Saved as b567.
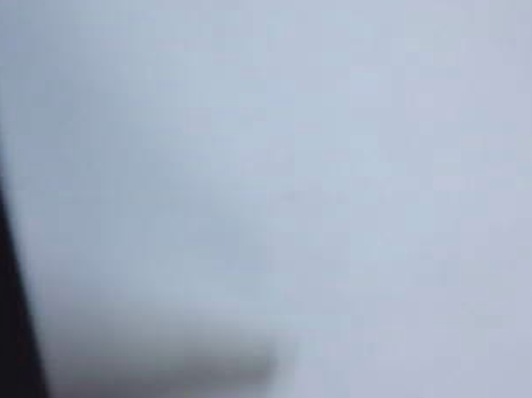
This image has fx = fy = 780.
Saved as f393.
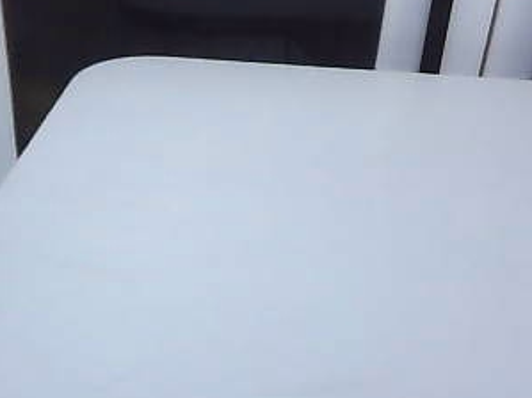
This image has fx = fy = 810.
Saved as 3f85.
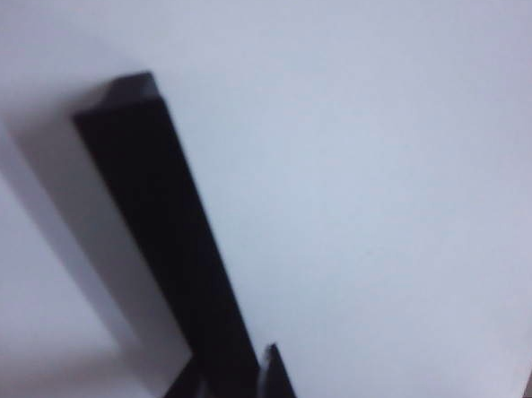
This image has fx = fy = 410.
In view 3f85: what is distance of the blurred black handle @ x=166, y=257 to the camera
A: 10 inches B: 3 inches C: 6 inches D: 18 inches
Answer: B
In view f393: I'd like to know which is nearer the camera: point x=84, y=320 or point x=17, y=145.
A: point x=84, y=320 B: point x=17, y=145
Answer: A
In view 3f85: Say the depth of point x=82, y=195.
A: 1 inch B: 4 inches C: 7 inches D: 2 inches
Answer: B
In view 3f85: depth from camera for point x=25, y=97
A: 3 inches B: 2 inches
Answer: A
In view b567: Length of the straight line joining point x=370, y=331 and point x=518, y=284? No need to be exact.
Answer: 1 inch
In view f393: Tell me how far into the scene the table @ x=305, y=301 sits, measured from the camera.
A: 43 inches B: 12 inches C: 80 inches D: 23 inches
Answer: B
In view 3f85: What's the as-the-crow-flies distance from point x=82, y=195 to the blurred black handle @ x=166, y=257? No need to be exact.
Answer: 1 inch
